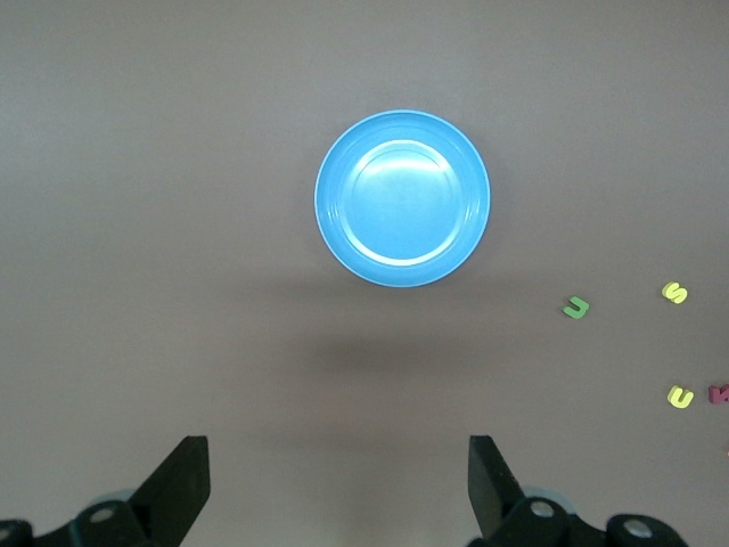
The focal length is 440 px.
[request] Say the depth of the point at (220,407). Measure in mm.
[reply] Depth: 586 mm.
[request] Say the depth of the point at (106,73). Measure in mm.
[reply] Depth: 513 mm.
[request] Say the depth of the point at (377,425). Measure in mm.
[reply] Depth: 577 mm.
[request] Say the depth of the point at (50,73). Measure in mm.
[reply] Depth: 517 mm.
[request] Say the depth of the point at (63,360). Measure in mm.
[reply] Depth: 588 mm.
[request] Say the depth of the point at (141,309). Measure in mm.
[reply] Depth: 567 mm.
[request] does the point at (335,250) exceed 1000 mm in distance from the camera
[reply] no
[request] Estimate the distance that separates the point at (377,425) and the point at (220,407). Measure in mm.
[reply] Roughly 210 mm.
